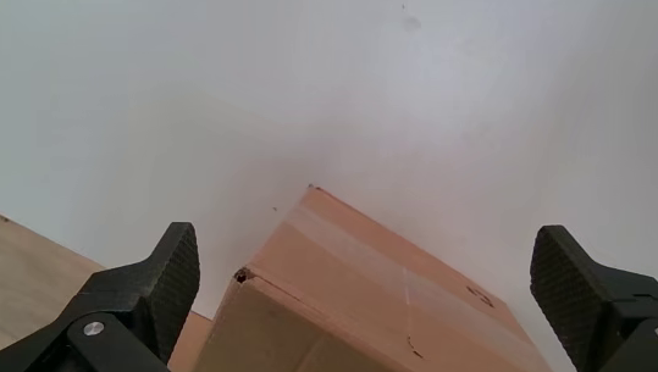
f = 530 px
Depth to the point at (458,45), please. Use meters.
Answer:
Its depth is about 0.401 m.
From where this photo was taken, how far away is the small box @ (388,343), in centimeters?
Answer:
I'd say 19.2 cm.
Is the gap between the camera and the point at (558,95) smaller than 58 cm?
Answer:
Yes.
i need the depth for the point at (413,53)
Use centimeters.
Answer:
It's 40.1 cm away.
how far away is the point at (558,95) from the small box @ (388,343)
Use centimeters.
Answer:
29.6 cm
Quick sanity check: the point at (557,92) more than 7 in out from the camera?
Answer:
Yes.
